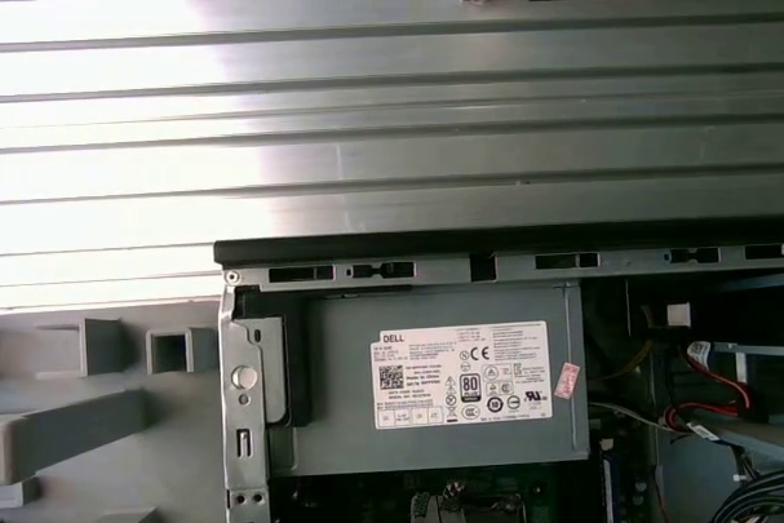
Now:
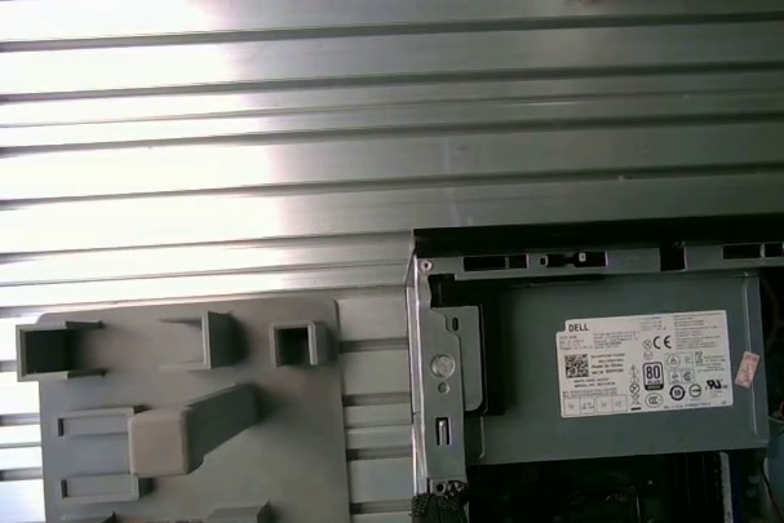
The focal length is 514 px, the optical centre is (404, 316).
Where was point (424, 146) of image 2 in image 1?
[316, 152]
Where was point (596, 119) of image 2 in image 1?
[490, 124]
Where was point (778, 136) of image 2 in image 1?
[674, 141]
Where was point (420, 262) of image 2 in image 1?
[226, 274]
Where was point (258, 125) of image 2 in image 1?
[151, 132]
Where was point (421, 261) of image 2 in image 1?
[227, 272]
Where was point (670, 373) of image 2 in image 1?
[488, 385]
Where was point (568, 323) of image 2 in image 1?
[383, 334]
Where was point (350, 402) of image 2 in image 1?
hidden
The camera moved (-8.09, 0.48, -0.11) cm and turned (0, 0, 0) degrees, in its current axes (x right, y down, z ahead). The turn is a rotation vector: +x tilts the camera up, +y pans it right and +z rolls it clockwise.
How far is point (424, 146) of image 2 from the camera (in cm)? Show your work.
Same point in image 1: (316, 152)
Lens distortion: small
With the camera's turn undone = (316, 152) rotated by (0, 0, 0) degrees = (316, 152)
Disparity in x = 316 - 424 = -108 px
Pixels from centre = 316 - 404 = -88 px
Depth = (focal length * move right - pixels from centre * move ahead) / disparity = (514 * (-8.09) - (-88) * (-0.11)) / (-108) = (-4158.26 - 9.68) / (-108) = -4167.94 / (-108) = 38.6 cm
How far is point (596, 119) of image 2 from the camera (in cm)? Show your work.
Same point in image 1: (490, 124)
Lens distortion: small
With the camera's turn undone = (490, 124) rotated by (0, 0, 0) degrees = (490, 124)
Disparity in x = 490 - 596 = -106 px
Pixels from centre = 490 - 404 = 86 px
Depth = (focal length * move right - pixels from centre * move ahead) / disparity = (514 * (-8.09) - 86 * (-0.11)) / (-106) = (-4158.26 - (-9.46)) / (-106) = -4148.8 / (-106) = 39.1 cm
